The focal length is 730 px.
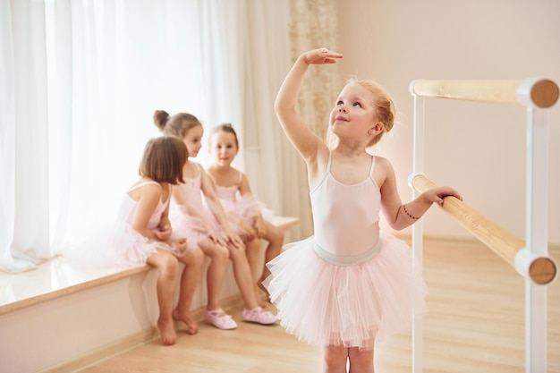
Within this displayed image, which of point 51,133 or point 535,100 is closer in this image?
point 535,100

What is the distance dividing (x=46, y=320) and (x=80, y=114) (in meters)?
0.98

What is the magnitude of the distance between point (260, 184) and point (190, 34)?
0.93 meters

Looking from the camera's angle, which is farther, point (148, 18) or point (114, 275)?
point (148, 18)

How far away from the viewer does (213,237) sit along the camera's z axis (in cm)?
318

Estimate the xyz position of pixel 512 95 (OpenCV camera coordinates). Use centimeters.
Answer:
(39, -15, 123)

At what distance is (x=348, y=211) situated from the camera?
1.88 metres

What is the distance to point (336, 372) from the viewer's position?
1.96 m

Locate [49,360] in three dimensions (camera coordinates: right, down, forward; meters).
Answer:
(-0.79, 0.60, 2.52)

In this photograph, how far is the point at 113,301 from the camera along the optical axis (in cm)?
278

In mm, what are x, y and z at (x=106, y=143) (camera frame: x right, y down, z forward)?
(-778, -193, 3283)

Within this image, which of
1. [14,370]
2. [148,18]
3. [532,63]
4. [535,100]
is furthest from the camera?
[532,63]

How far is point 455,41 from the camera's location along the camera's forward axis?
15.0 ft

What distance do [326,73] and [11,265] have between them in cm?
242

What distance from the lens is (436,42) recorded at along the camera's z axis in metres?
4.63

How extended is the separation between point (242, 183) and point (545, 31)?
2.10m

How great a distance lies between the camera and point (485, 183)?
454 cm

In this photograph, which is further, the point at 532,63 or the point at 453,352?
the point at 532,63

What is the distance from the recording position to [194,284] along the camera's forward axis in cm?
304

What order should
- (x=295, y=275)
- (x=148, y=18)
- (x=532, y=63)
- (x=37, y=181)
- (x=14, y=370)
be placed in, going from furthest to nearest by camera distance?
(x=532, y=63) → (x=148, y=18) → (x=37, y=181) → (x=14, y=370) → (x=295, y=275)

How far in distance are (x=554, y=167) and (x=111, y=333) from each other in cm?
279

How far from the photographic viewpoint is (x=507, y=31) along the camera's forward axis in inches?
173

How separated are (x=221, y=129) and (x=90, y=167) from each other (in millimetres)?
620
